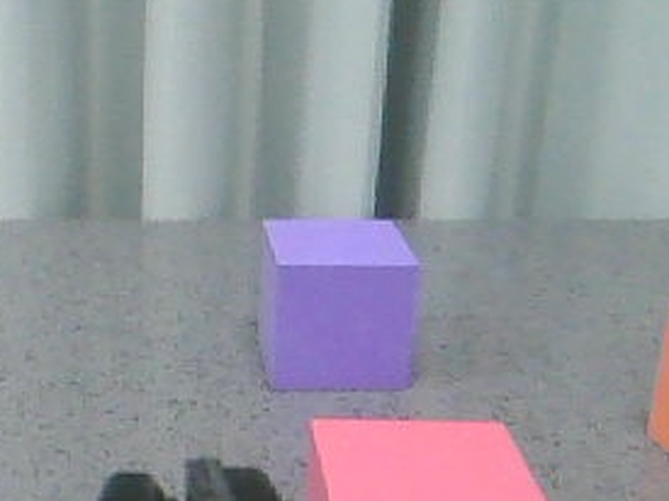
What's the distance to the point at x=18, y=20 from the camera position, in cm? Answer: 66.3
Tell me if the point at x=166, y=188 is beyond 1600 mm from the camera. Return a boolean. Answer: False
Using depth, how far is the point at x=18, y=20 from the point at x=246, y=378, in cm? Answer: 27.1
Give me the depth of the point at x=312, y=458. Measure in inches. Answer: 14.1
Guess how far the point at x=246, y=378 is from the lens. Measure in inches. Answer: 20.7
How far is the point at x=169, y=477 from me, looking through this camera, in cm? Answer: 44.1
